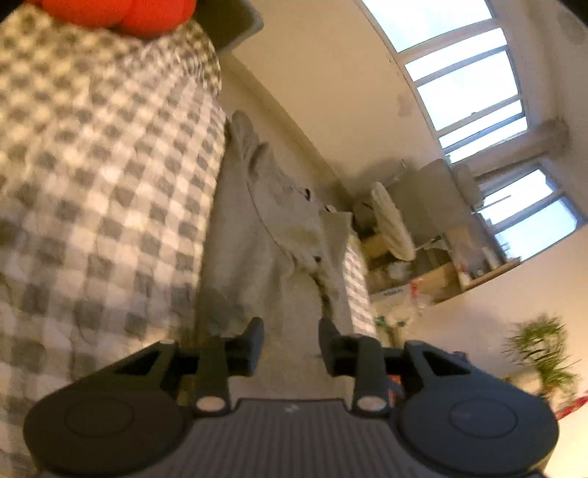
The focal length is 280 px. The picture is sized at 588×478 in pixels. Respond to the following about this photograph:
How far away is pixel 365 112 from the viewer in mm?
1789

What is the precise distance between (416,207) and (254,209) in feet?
5.09

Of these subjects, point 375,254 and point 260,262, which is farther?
point 375,254

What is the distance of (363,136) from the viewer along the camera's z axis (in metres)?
1.94

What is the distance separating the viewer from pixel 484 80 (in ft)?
4.78

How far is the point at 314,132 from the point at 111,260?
2.04m

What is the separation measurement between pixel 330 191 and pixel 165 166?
2.04 metres

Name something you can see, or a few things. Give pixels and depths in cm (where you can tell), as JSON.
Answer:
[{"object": "grey garment", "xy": [271, 235], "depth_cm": 31.7}, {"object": "windows", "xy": [474, 92]}]

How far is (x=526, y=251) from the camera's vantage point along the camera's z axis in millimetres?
1603

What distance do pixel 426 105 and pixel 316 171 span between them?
105.5cm

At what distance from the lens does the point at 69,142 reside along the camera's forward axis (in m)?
0.15

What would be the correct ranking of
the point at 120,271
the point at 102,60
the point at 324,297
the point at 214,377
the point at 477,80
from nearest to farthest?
the point at 214,377 → the point at 120,271 → the point at 102,60 → the point at 324,297 → the point at 477,80

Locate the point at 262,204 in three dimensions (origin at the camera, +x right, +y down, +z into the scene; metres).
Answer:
(-0.033, -0.069, 0.334)

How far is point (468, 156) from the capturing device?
6.237 feet

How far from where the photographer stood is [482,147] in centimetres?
184.7

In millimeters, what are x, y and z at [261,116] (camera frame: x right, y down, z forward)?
(-178, -918, 1579)

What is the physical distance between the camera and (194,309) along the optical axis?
0.20 metres

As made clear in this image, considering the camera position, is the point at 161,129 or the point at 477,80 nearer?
the point at 161,129
